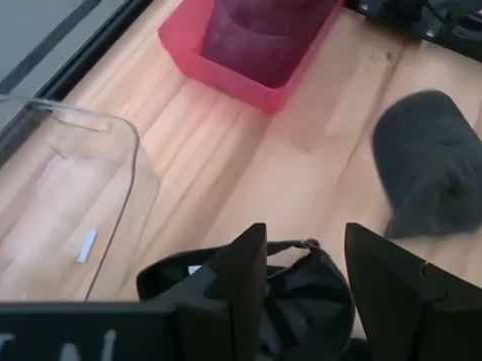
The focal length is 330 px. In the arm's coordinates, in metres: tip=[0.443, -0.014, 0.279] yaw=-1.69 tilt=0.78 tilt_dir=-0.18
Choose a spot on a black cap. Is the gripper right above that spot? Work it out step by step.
Black cap: pixel (280, 302)
Going straight down, the gripper lands at: (272, 302)
Gap right in the image: about 0.009 m
Gap up in the image: about 0.001 m
Image right, in the arm's axes = (cos(yaw), sin(yaw)) = (cos(-1.69), sin(-1.69)) = (-0.119, -0.993)
Image up, in the arm's axes = (-sin(yaw), cos(yaw)) = (0.993, -0.119)
Move = gap right * image right + gap up * image up = 0.009 * (-0.119, -0.993) + 0.001 * (0.993, -0.119) = (0.000, -0.009) m
Target = tip + move = (0.443, -0.014) + (0.000, -0.009) = (0.443, -0.023) m
Distance to move = sqrt(0.000^2 + (-0.009)^2) = 0.009 m
Lined up (within 0.02 m)? 0.009 < 0.02, so yes
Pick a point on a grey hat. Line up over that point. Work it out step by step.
Grey hat: pixel (446, 170)
Going straight down, the gripper lands at: (272, 302)
Gap right in the image: about 0.185 m
Gap up in the image: about 0.131 m
Image right, in the arm's axes = (cos(yaw), sin(yaw)) = (cos(-1.69), sin(-1.69)) = (-0.119, -0.993)
Image up, in the arm's axes = (-sin(yaw), cos(yaw)) = (0.993, -0.119)
Move = gap right * image right + gap up * image up = 0.185 * (-0.119, -0.993) + 0.131 * (0.993, -0.119) = (0.108, -0.199) m
Target = tip + move = (0.443, -0.014) + (0.108, -0.199) = (0.551, -0.213) m
Distance to move = sqrt(0.108^2 + (-0.199)^2) = 0.226 m
Already lined up (within 0.02 m)? 0.226 >= 0.02, so no
